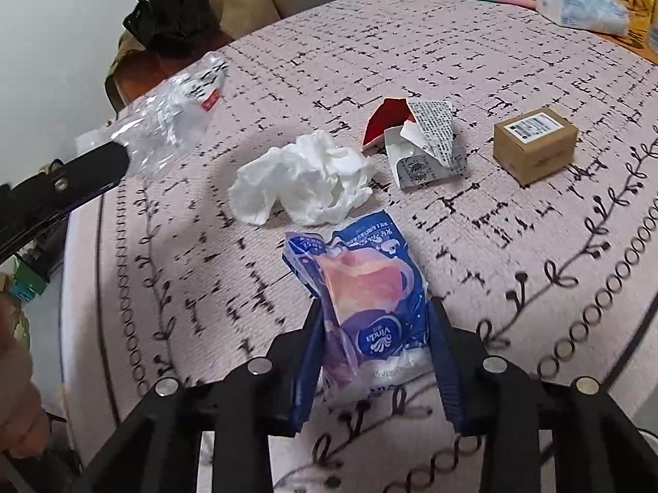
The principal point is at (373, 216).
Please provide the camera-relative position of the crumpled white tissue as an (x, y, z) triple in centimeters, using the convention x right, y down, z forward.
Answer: [-3.6, -2.1, 16.0]
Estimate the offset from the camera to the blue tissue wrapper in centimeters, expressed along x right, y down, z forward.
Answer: [-0.2, 3.1, 11.3]
